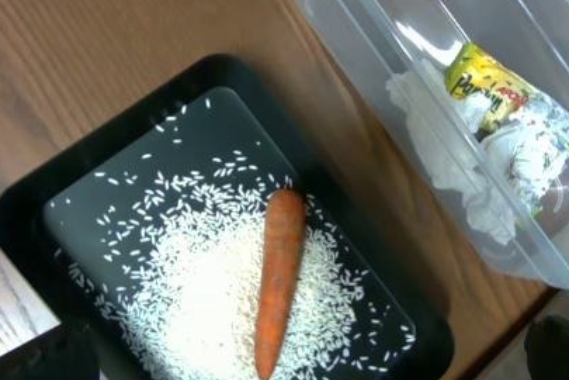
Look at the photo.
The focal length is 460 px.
Query: Lateral offset, tool tip to the tissue at x=454, y=159 in centimeters?
Result: 9.7 centimeters to the right.
Query: how far left or right do the fingers have to go to be in line with the black tray at x=25, y=209
[centimeters]
Result: 18.0 centimeters to the left.
Query: Is the carrot at x=274, y=279 inside 10 centimeters of the manipulator's finger tips? Return a boolean.
Result: False
Query: How far forward is the tissue at x=454, y=159, measured from the fingertips along where the gripper points in centimeters?
Result: 20.7 centimeters.
Query: Should the hand be moved left or right to match up with the yellow-green wrapper at x=496, y=78?
Result: Right.
